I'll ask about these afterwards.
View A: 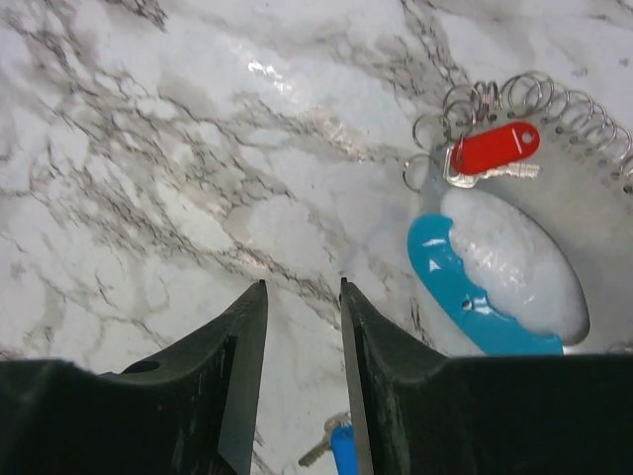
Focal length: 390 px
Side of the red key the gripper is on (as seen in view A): left
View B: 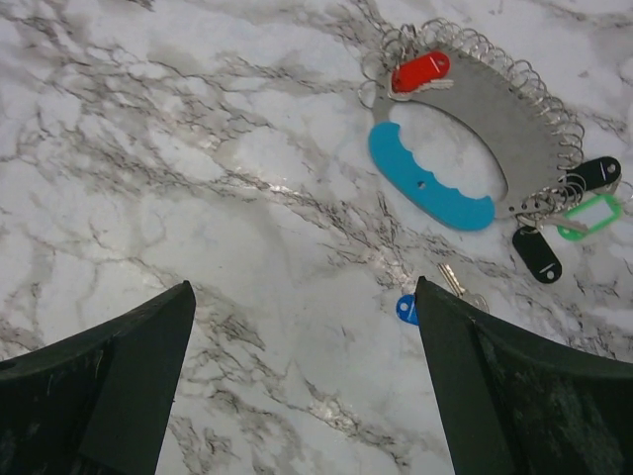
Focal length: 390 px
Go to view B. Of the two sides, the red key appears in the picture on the right.
